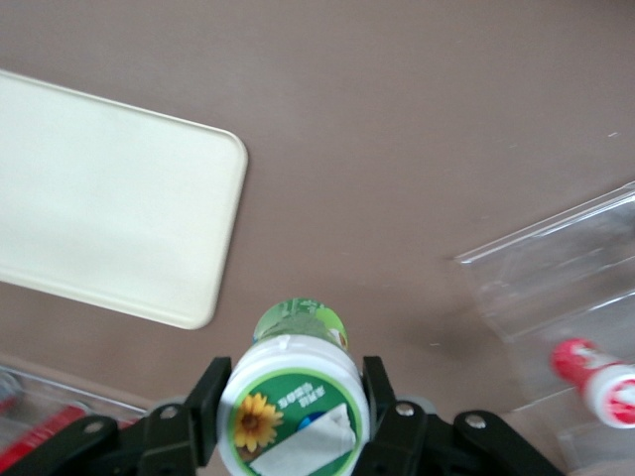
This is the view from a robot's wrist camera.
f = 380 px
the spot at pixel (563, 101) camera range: 0.471 metres
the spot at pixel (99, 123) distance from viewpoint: 0.487 metres
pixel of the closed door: Not found
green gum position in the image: (297, 402)
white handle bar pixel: Not in view
